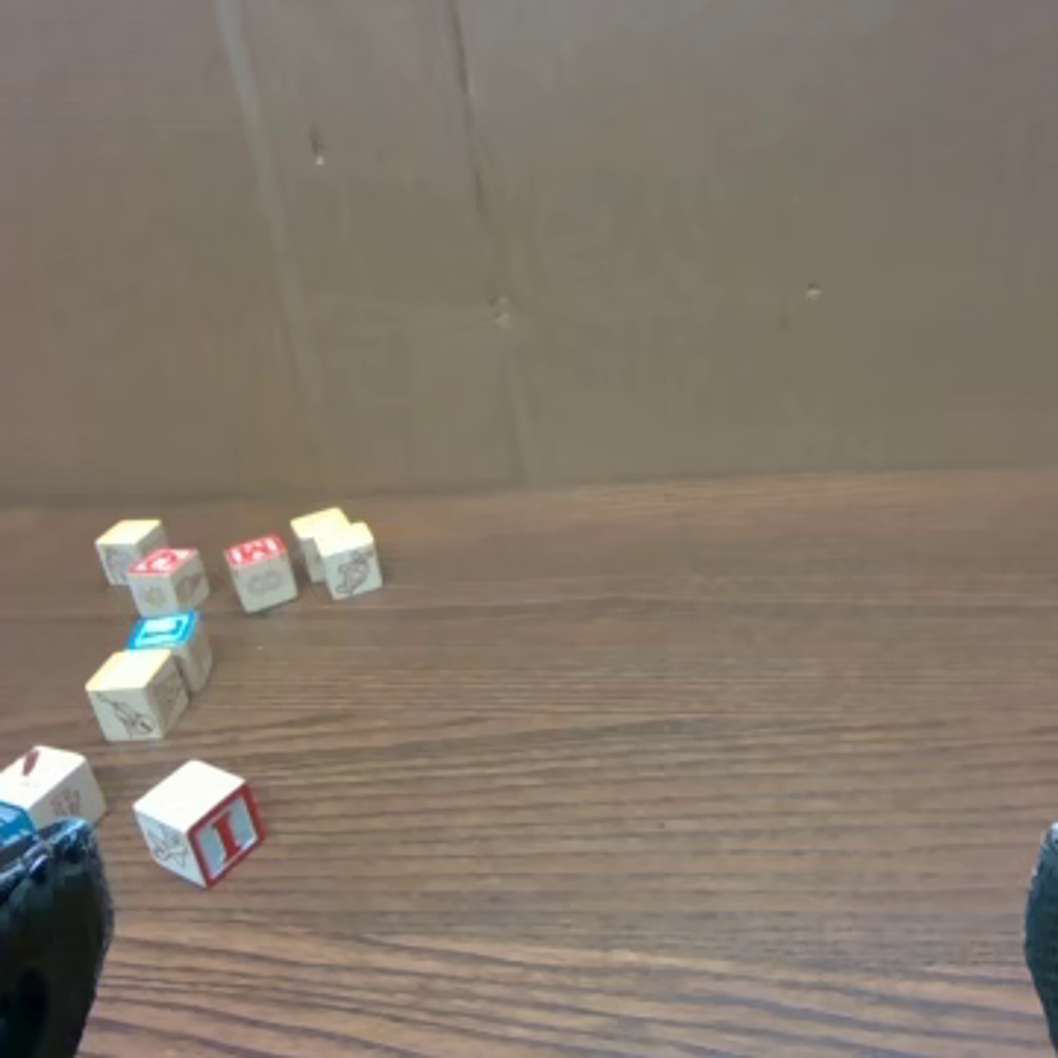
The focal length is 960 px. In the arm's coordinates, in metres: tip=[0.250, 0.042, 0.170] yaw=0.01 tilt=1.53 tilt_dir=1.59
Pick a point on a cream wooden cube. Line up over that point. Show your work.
Cream wooden cube: at (136, 695)
Where the gripper would land: below the image
Gap right in the image ~ -0.216 m
Gap up in the image ~ 0.278 m
Image right, in the arm's axes = (cos(yaw), sin(yaw)) = (cos(0.01), sin(0.01)) = (1.000, 0.010)
Image up, in the arm's axes = (-sin(yaw), cos(yaw)) = (-0.010, 1.000)
Move = gap right * image right + gap up * image up = -0.216 * (1.000, 0.010) + 0.278 * (-0.010, 1.000) = (-0.219, 0.276) m
New position = tip + move = (0.250, 0.042) + (-0.219, 0.276) = (0.031, 0.318) m
Distance to move = sqrt((-0.219)**2 + 0.276**2) = 0.352 m
Lined up to begin with (within 0.02 m)? 0.352 >= 0.02, so no
